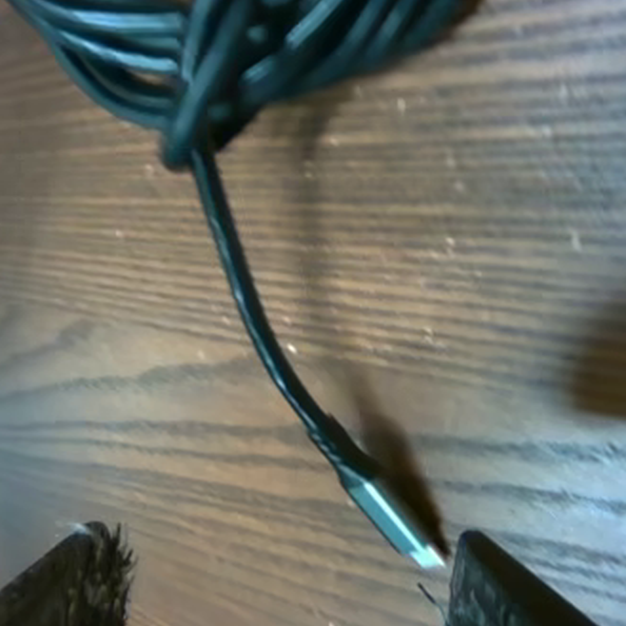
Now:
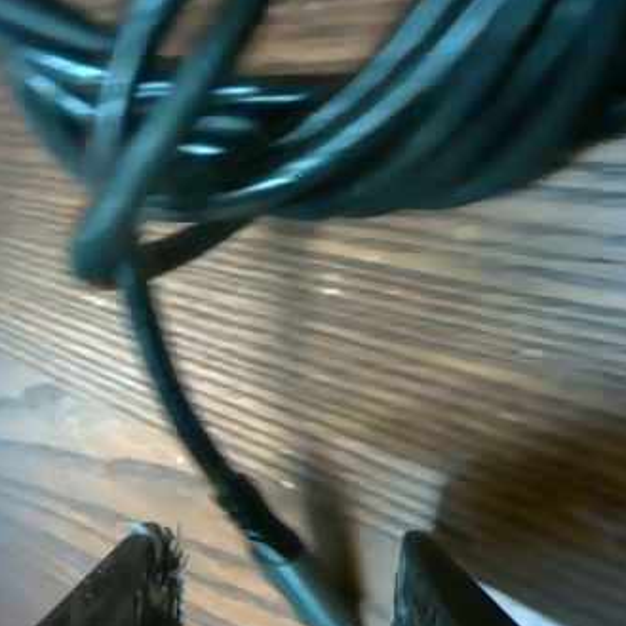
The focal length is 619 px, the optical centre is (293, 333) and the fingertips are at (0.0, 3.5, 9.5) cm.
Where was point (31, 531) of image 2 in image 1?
[74, 466]
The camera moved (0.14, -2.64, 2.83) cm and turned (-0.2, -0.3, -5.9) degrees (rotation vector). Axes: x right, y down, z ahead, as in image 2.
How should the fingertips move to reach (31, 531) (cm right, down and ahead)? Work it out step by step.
In image 1: (74, 466)
Lens distortion: small
Corrected for the turn = (74, 466) rotated by (0.2, 0.3, 5.9) degrees = (65, 441)
Disparity in y = 441 − 531 = -90 px
Pixels from centre = 441 − 333 = 108 px
Depth = (focal length × move down − pixels from centre × move ahead) ÷ disparity = (619 × (-2.64) − 108 × 2.83) ÷ (-90) = (-1634.16 − 305.64) ÷ (-90) = -1939.8 ÷ (-90) = 21.6 cm
Right of the camera = (x − centre x) × depth ÷ focal length = (31 − 293) × 21.6 ÷ 619 = -9.1 cm
Down from the camera = (y − centre y) × depth ÷ focal length = (531 − 333) × 21.6 ÷ 619 = 6.9 cm
Offset = (right, down, depth) − fingertips = (-9.1, 6.9, 21.6) − (0.0, 3.5, 9.5) = (-9.1, 3.4, 12.1) cm
Between the fingers? no
